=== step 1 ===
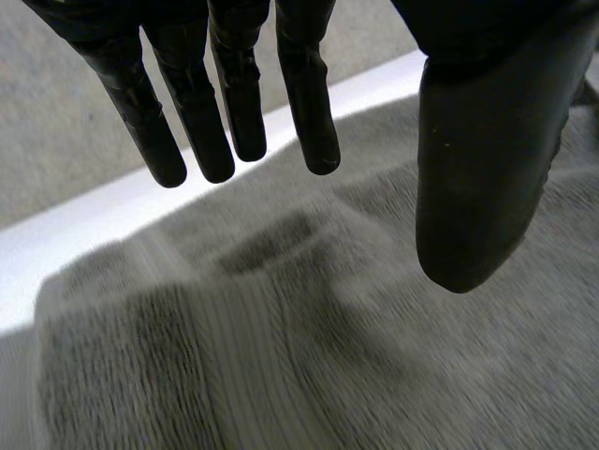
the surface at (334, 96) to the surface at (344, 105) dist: 8cm
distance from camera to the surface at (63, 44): 51cm
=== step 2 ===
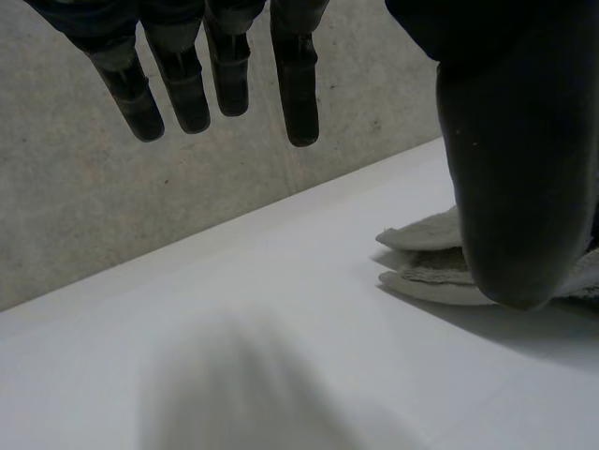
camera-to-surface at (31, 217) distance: 54cm
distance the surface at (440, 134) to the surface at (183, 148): 56cm
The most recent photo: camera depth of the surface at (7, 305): 54cm
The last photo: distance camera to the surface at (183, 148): 61cm
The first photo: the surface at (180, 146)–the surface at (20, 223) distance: 27cm
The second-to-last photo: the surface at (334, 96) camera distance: 67cm
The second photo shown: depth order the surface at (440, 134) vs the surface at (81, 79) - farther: the surface at (440, 134)
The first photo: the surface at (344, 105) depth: 60cm
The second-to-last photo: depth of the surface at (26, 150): 53cm
